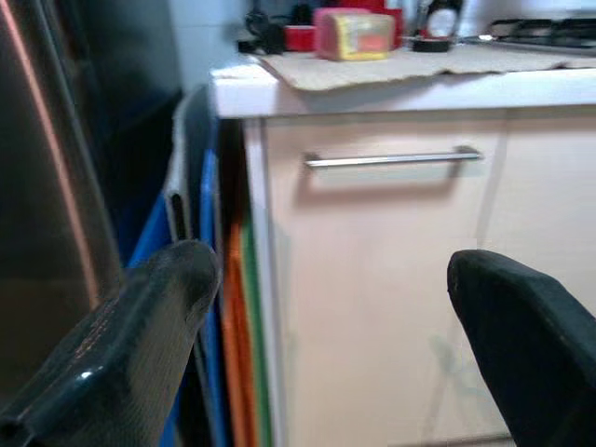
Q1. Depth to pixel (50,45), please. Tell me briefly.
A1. About 311 mm from the camera.

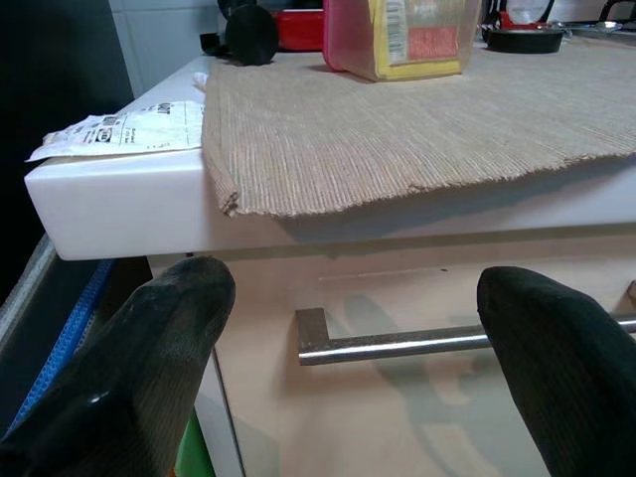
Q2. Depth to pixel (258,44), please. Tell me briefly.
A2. About 346 mm from the camera.

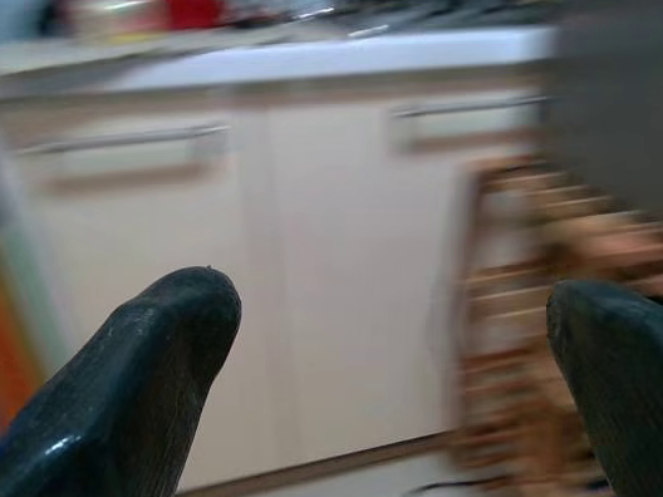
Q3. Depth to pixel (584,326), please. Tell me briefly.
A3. About 87 mm from the camera.

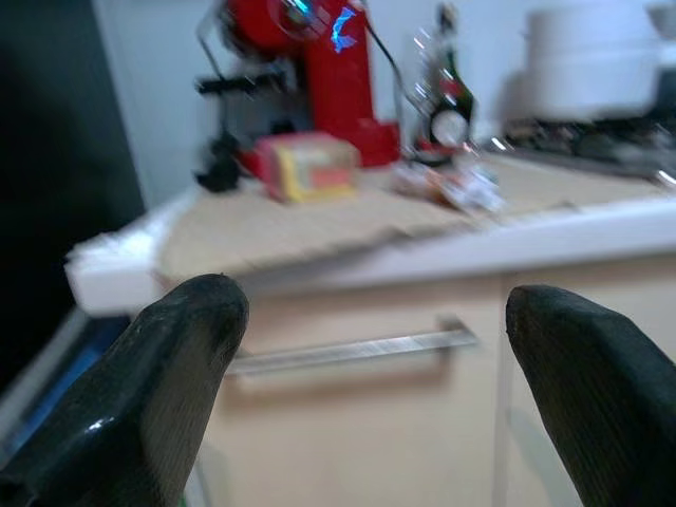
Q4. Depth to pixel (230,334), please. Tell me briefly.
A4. About 94 mm from the camera.

